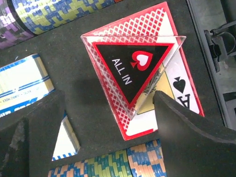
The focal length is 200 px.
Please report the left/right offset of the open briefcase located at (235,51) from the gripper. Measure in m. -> right 0.108 m
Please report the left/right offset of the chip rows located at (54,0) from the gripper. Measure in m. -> left 0.036 m
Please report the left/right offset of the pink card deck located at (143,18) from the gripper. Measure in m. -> right 0.025 m
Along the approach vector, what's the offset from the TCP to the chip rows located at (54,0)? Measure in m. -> 0.041 m
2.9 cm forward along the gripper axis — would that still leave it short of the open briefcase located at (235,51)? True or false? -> true
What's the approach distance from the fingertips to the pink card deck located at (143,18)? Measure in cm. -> 3.6 cm
